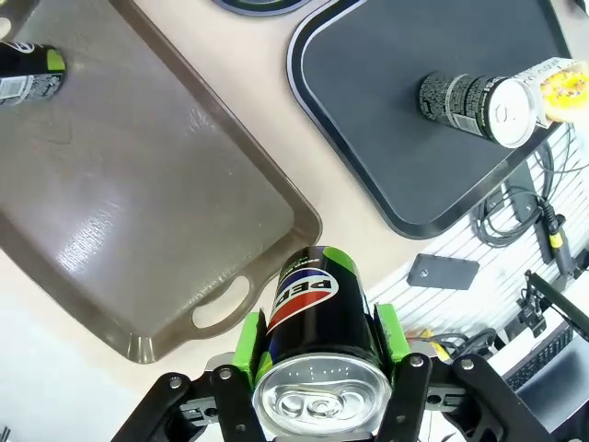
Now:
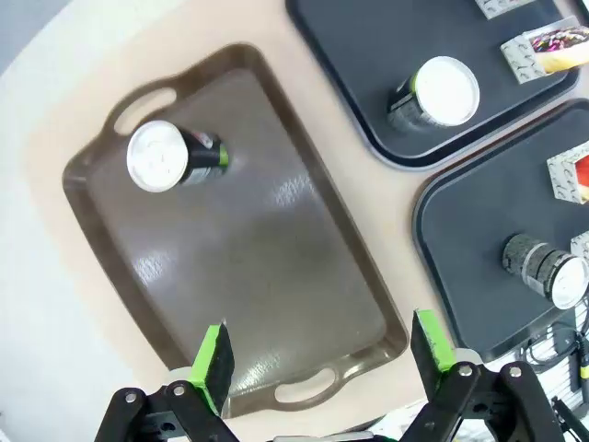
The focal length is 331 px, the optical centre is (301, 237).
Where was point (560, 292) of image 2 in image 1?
[501, 126]
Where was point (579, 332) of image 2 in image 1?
[540, 197]
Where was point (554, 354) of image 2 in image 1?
[517, 223]
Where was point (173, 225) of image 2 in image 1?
[31, 160]
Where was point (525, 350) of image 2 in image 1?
[483, 221]
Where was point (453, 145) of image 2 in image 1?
out of view
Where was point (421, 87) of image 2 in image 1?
out of view
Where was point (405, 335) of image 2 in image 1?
[316, 220]
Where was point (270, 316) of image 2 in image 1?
[154, 230]
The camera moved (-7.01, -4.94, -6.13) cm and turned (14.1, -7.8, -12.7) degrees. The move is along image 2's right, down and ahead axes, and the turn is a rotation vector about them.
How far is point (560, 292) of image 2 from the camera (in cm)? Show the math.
Same point in image 1: (501, 126)
Lens distortion: too large to triangulate
Depth by eye ≈ 24.6 cm
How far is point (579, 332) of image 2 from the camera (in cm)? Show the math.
Same point in image 1: (540, 197)
Lens distortion: too large to triangulate
Depth by eye ≈ 54.1 cm
